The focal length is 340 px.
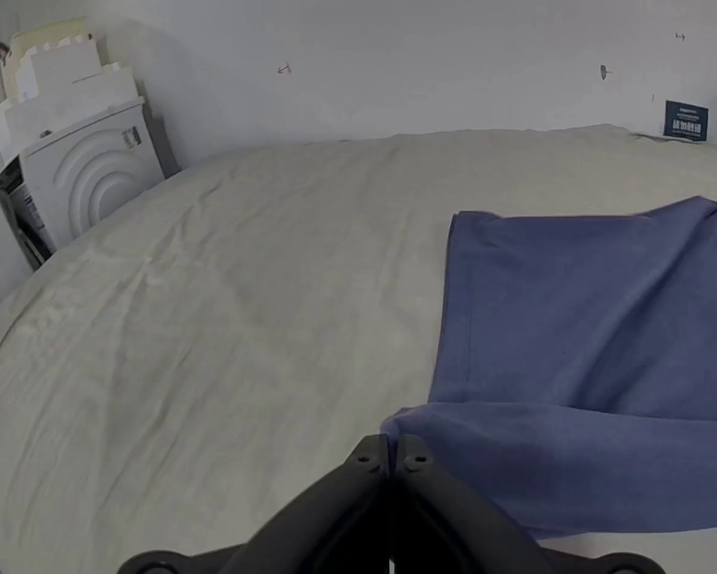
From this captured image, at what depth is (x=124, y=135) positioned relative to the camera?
39.17 inches

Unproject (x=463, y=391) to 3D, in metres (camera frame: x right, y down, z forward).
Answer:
(0.065, 0.066, 0.202)

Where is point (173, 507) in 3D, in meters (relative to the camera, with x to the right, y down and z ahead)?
(-0.127, 0.145, 0.177)

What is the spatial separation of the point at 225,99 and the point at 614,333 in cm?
132.6

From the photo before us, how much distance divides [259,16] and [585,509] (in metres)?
1.315

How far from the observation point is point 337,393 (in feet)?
0.769

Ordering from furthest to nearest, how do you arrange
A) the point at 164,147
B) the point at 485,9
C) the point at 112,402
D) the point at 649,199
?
the point at 164,147
the point at 485,9
the point at 649,199
the point at 112,402

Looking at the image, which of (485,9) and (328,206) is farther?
(485,9)

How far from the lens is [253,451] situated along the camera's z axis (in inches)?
8.15

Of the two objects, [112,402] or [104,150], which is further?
[104,150]

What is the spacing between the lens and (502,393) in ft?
0.633

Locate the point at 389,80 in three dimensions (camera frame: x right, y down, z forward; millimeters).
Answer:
(82, -617, 899)

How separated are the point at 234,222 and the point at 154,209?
37.6 centimetres

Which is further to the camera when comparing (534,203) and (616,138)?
(616,138)

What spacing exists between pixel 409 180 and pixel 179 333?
1.346ft

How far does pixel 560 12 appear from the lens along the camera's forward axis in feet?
2.027

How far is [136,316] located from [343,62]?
3.030 ft

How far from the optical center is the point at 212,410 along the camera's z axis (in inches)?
9.47

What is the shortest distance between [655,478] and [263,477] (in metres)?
0.225

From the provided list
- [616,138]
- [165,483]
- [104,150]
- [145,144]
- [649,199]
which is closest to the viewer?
[165,483]

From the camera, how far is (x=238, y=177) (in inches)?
31.28

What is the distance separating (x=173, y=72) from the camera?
1.059m

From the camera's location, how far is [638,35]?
558 mm
